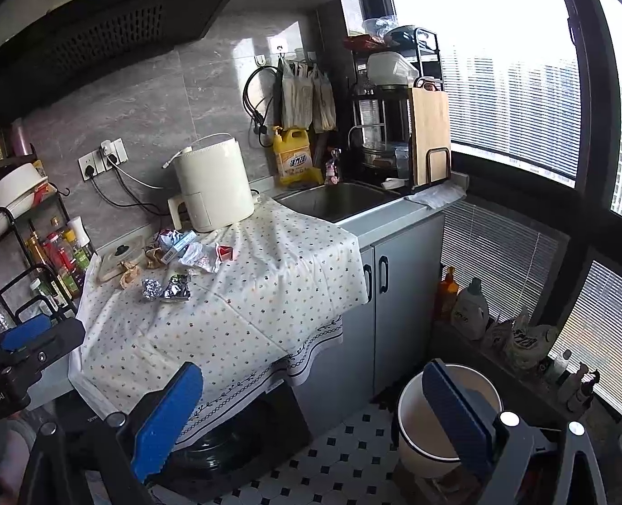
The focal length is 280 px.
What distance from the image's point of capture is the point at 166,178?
88.8 centimetres

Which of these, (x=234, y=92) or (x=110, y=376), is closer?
(x=110, y=376)

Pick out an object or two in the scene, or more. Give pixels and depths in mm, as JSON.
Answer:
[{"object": "bin", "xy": [429, 425], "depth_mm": 590}]

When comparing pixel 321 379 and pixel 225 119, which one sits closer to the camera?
pixel 321 379

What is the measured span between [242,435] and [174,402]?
0.874 m

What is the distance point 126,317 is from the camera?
51.3 centimetres

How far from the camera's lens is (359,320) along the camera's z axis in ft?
2.654

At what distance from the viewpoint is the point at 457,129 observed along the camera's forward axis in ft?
2.748

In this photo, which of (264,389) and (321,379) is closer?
(264,389)

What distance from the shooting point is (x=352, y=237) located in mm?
645

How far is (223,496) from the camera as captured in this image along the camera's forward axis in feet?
2.676

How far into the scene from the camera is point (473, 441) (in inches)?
2.39

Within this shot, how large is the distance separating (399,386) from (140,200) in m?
1.381

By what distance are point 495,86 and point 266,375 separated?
3.674ft

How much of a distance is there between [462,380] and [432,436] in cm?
18.9

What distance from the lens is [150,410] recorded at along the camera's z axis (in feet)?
0.236

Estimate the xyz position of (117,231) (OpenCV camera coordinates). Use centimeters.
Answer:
(-70.8, -9.6, 84.5)

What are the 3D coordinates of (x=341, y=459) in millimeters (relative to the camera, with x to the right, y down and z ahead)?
(132, 877, 945)
